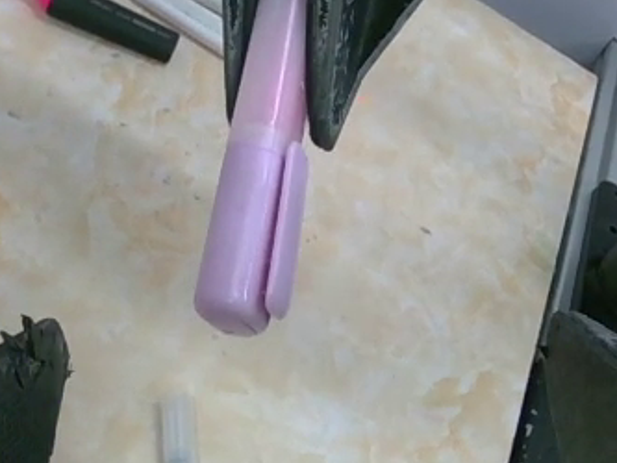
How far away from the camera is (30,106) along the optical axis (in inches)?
16.21

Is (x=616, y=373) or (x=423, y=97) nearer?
(x=616, y=373)

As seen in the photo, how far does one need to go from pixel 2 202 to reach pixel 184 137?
0.108m

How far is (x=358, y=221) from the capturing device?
0.457 meters

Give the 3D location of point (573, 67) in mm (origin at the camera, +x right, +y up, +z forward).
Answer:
(221, 137, 666)

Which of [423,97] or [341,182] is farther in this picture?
[423,97]

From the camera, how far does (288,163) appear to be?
0.183 metres

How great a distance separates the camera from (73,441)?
31.9 cm

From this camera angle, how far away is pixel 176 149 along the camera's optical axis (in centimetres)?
43.6

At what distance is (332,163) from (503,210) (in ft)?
0.394

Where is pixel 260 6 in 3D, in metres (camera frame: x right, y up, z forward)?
(-0.012, 0.056, 0.201)

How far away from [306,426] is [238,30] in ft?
0.706

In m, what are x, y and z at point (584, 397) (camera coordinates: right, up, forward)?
(0.044, -0.026, 0.126)

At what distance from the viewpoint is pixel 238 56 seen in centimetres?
20.2

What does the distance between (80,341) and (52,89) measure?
151 mm

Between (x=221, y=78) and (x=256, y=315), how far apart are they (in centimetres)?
33.2

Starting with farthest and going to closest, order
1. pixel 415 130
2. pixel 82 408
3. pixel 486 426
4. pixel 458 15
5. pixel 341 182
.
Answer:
pixel 458 15 → pixel 415 130 → pixel 341 182 → pixel 486 426 → pixel 82 408

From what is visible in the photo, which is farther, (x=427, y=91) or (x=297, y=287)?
(x=427, y=91)

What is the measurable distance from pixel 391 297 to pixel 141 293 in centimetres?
13.6

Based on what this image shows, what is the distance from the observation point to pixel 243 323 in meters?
0.175

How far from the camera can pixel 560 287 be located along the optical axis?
0.490 metres

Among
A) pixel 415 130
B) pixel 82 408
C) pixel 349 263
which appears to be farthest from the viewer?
pixel 415 130

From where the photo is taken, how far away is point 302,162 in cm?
19.1
